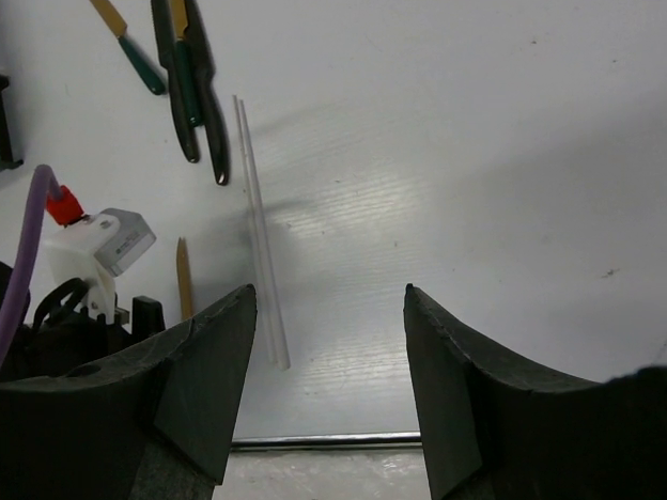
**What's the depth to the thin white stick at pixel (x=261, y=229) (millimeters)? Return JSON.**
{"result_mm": 356}

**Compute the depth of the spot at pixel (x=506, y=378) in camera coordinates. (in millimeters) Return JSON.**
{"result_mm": 69}

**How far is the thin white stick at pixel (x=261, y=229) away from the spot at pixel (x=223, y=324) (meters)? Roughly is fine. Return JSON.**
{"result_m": 0.25}

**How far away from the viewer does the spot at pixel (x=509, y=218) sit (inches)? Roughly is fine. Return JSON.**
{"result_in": 11}

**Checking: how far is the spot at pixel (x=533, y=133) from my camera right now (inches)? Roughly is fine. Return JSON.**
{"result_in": 11}

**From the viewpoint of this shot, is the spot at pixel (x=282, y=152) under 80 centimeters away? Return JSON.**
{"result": true}

